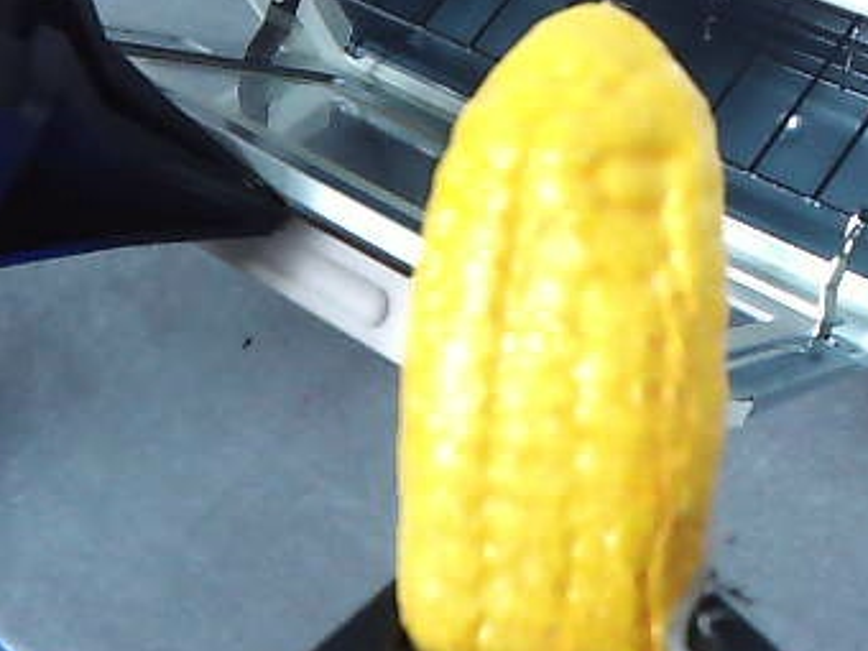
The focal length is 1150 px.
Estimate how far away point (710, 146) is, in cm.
11.6
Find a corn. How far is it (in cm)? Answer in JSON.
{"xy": [565, 381], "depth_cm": 10.8}
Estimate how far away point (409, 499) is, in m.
0.11
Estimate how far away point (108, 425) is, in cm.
49.5
